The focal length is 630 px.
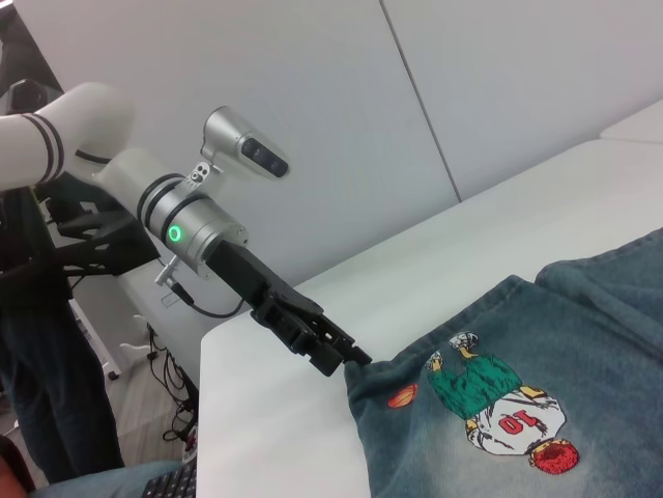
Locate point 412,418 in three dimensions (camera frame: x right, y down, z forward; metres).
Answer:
(0.053, 0.119, 0.445)

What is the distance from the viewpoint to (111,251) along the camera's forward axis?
4.735ft

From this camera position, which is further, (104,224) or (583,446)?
(104,224)

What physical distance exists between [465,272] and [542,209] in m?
0.14

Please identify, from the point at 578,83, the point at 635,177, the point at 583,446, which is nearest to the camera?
the point at 583,446

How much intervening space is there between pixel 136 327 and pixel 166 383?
2.043 ft

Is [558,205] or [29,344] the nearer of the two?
[558,205]

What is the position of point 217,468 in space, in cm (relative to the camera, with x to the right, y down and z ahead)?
(-9.8, 17.8, 51.6)

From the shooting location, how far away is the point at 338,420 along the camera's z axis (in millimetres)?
501

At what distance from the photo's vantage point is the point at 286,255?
33.47 inches

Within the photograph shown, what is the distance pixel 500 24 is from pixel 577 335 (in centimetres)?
51.0

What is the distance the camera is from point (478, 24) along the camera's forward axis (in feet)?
2.66

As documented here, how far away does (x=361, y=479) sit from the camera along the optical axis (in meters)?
0.42

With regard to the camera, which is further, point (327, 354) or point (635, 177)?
point (635, 177)

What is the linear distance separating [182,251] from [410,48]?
439 mm

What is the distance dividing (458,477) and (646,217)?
34.1 centimetres

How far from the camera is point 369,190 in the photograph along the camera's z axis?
84.5 cm

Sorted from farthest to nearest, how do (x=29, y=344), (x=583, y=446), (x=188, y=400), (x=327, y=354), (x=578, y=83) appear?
(x=188, y=400), (x=29, y=344), (x=578, y=83), (x=327, y=354), (x=583, y=446)

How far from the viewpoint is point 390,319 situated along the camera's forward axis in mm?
624

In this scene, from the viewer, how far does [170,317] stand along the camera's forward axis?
4.578 ft

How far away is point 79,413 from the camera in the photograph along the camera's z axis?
1372 mm

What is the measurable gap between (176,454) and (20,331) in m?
0.58

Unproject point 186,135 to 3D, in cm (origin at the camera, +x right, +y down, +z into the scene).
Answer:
(-18.7, -14.3, 78.3)
